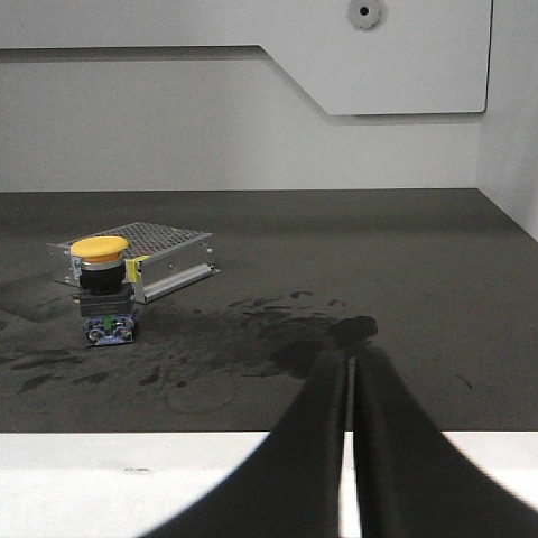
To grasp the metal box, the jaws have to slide left.
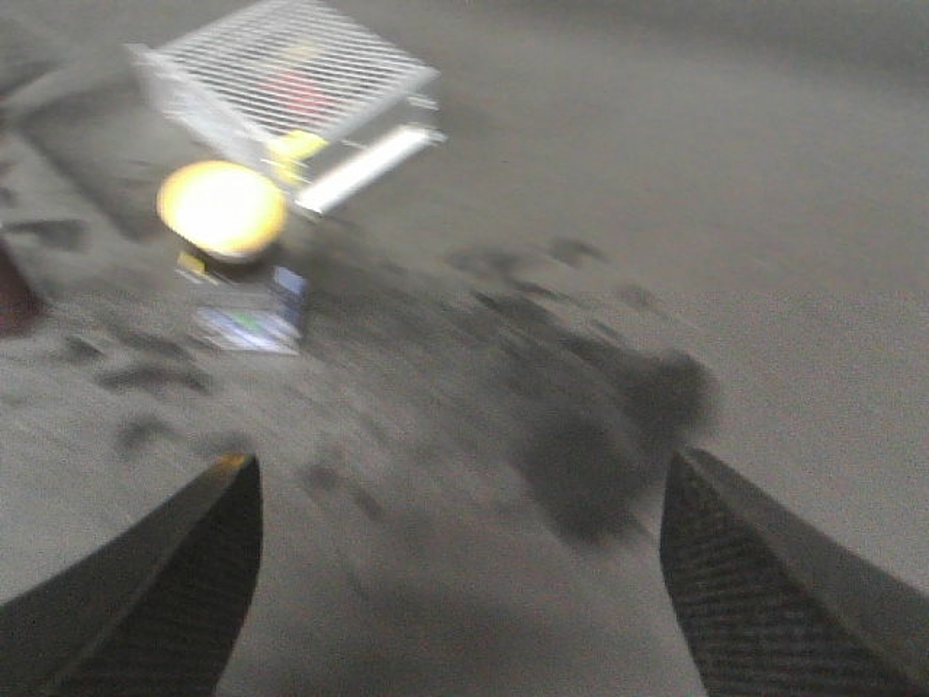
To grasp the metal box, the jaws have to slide left.
